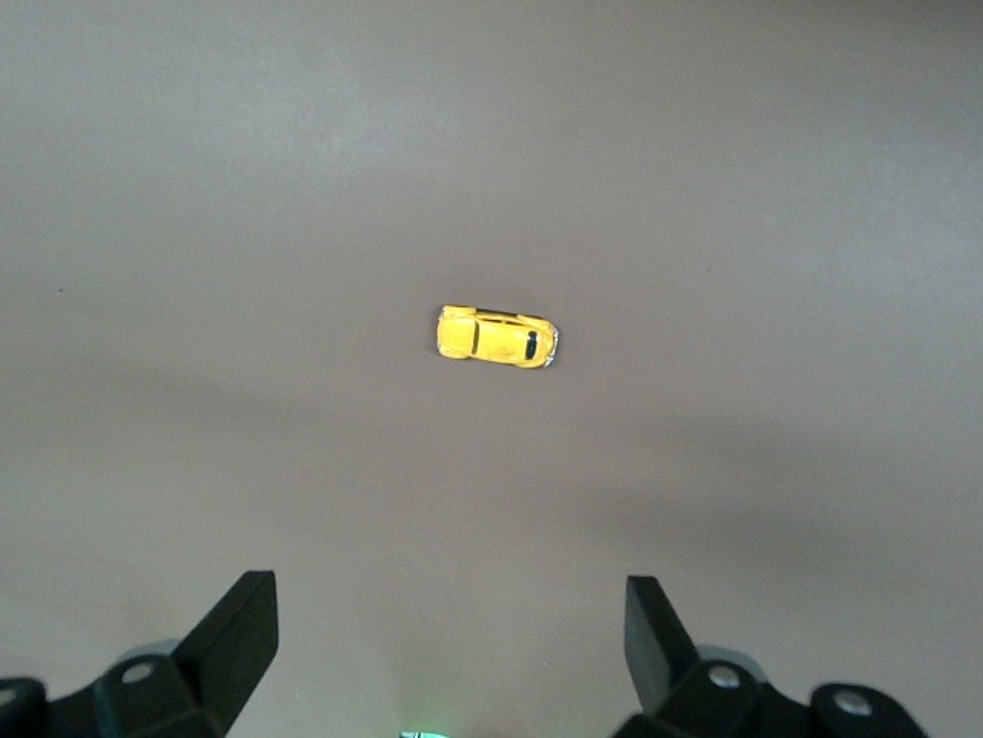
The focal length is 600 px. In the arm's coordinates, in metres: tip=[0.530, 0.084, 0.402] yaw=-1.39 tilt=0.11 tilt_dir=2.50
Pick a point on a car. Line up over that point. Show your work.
Car: at (495, 337)
Spot straight below the gripper: (512, 360)
Offset right in the image ≈ -0.014 m
Offset up in the image ≈ 0.021 m
Image right, in the arm's axes = (cos(yaw), sin(yaw)) = (cos(-1.39), sin(-1.39)) = (0.180, -0.984)
Image up, in the arm's axes = (-sin(yaw), cos(yaw)) = (0.984, 0.180)
Move = offset right · image right + offset up · image up = -0.014 · (0.180, -0.984) + 0.021 · (0.984, 0.180) = (0.018, 0.018) m
Goal = tip + move = (0.530, 0.084) + (0.018, 0.018) = (0.548, 0.102) m
Distance to move = √(0.018² + 0.018²) = 0.025 m
Lined up already (within 0.02 m)? 0.025 ≥ 0.02, so no
